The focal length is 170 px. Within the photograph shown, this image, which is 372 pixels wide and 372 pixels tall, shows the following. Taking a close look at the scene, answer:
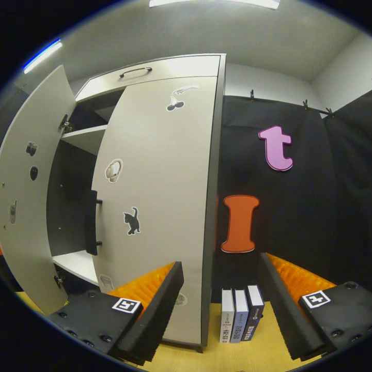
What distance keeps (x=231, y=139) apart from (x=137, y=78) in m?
0.568

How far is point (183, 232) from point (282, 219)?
57.6cm

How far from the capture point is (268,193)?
67.9cm

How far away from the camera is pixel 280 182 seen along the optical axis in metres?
0.675

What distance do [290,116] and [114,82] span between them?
2.987ft

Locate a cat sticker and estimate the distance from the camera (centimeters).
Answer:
[132,220], 28.5 centimeters

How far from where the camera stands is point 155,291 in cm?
9.0

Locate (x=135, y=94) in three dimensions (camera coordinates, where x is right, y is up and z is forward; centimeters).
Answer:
(-14.2, 26.5, 35.0)

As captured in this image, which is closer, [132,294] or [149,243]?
[132,294]

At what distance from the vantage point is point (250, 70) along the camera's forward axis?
1232 mm

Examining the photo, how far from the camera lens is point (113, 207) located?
29.3 cm

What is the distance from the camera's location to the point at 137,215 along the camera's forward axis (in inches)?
11.23

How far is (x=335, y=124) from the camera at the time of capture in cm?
59.6

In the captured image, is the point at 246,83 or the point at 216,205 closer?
the point at 216,205

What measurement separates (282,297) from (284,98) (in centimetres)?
158.6

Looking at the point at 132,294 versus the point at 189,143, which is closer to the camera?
the point at 132,294

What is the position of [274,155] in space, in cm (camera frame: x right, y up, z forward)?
(43.2, 18.0, 70.9)

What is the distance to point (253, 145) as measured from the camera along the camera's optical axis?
0.747m
